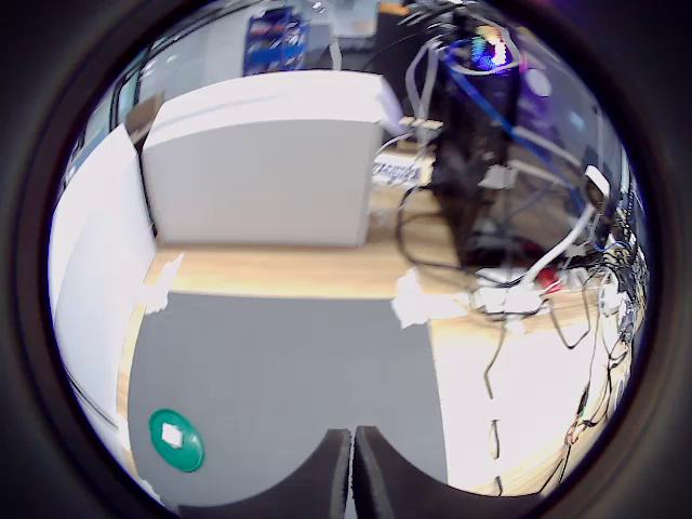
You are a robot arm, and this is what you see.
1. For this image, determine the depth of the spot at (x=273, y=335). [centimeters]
33.3 centimeters.
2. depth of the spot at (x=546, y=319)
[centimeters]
35.8 centimeters.
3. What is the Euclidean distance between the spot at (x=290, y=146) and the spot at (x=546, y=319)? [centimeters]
43.2 centimeters.
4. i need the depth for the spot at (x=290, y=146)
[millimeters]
321 millimeters.
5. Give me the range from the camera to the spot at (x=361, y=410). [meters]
0.275 meters.
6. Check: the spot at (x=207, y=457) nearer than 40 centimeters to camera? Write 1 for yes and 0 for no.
1
